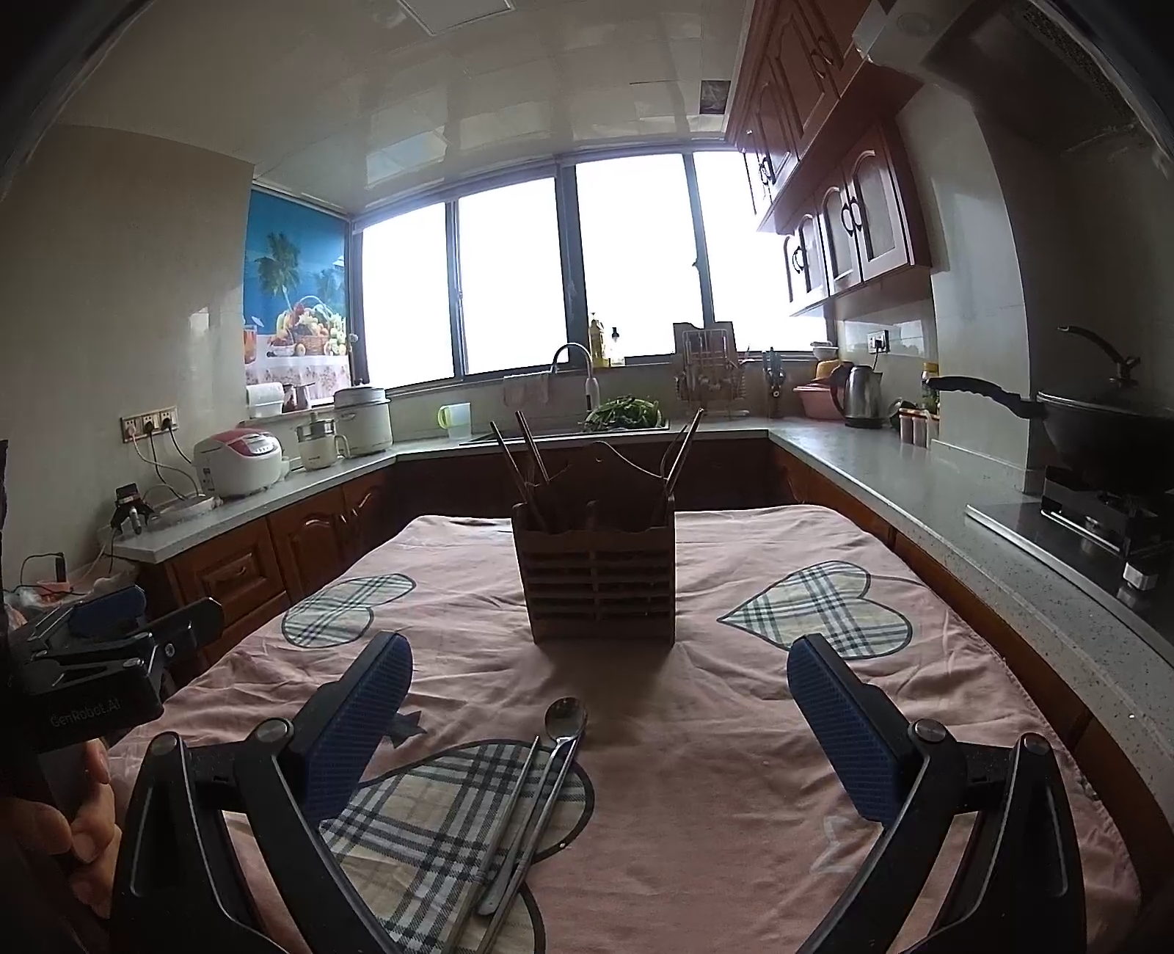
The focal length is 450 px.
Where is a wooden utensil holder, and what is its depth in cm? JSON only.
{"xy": [605, 584], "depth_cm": 41.8}
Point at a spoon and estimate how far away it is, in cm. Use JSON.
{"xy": [564, 720], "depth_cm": 30.9}
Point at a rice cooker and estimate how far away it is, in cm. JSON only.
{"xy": [238, 461], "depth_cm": 109.2}
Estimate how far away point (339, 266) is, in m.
2.117
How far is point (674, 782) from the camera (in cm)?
25.0
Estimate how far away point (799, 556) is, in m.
0.566
